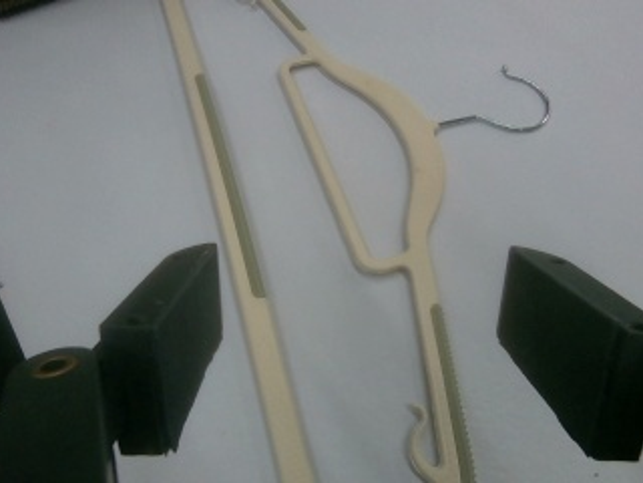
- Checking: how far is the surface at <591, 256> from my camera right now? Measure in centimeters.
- Roughly 21.9 centimeters from the viewpoint.
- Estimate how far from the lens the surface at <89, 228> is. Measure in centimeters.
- Its depth is about 21.8 centimeters.
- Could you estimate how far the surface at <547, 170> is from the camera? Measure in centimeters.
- Somewhere near 24.3 centimeters.
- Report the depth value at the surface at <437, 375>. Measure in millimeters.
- Looks like 187 millimeters.
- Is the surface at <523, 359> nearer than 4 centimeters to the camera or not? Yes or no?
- no
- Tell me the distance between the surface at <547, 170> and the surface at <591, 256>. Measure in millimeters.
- About 54 millimeters apart.
